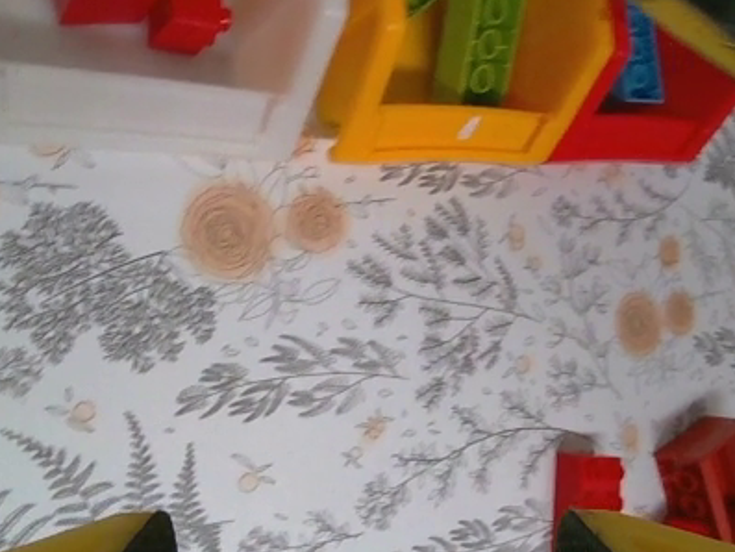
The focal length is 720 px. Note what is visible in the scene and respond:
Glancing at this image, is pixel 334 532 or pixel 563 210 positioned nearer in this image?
pixel 334 532

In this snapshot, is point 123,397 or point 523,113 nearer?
point 123,397

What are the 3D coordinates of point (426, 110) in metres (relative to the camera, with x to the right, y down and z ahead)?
(0.025, -0.070, 0.305)

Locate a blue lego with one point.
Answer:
(639, 60)

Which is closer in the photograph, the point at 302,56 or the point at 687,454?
the point at 302,56

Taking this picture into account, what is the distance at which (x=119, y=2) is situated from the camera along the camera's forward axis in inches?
10.27

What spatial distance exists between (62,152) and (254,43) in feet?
0.280

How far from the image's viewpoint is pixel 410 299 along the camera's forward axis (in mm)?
348

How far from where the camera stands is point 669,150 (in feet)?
1.339

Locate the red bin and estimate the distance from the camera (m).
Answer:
(671,121), 0.392 m

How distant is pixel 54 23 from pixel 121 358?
5.10 inches

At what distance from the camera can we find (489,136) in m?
0.332

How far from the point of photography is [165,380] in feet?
0.928

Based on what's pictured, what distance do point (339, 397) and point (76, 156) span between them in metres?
0.149

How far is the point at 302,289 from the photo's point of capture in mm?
318

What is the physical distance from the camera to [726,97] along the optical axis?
0.396m

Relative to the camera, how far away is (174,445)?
283 mm

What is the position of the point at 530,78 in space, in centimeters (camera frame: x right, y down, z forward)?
(7.9, -9.5, 35.0)

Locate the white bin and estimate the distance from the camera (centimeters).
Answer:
(141, 112), 24.7 centimeters

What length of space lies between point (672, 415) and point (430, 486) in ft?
0.612
